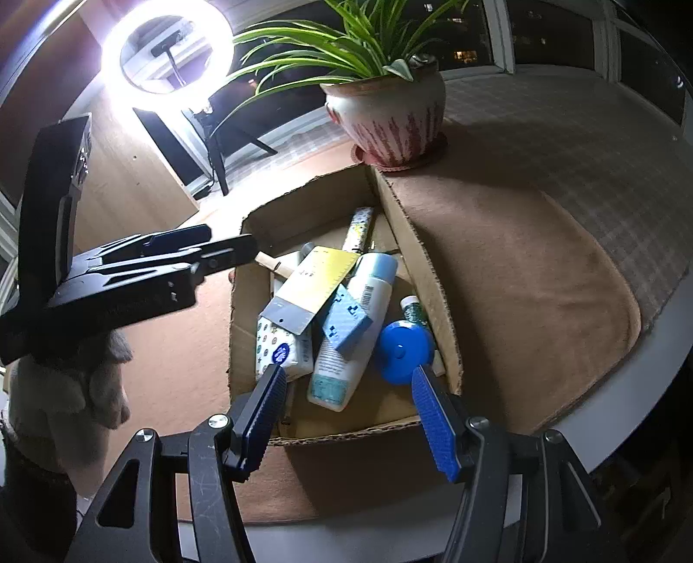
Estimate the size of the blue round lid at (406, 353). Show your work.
True size: about 4.9 cm
Edges: (406, 320), (406, 384)
Apparent size = 384 - 320 = 64 px
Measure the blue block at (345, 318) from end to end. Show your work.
True size: about 3.8 cm
Edges: (329, 343), (357, 302)
Apparent size = sqrt((357 - 329)^2 + (343 - 302)^2) = 50 px
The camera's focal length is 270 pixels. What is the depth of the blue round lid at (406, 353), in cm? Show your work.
Depth = focal length * true size / apparent size = 270 * 4.9 / 64 = 20.7 cm
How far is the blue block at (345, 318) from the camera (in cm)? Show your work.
Depth = focal length * true size / apparent size = 270 * 3.8 / 50 = 20.5 cm
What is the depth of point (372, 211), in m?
0.296
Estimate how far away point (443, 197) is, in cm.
29.3
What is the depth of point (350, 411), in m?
0.210
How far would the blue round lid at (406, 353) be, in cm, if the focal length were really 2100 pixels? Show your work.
Depth = focal length * true size / apparent size = 2100 * 4.9 / 64 = 160.8 cm
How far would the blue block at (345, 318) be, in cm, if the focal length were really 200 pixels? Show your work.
Depth = focal length * true size / apparent size = 200 * 3.8 / 50 = 15.2 cm
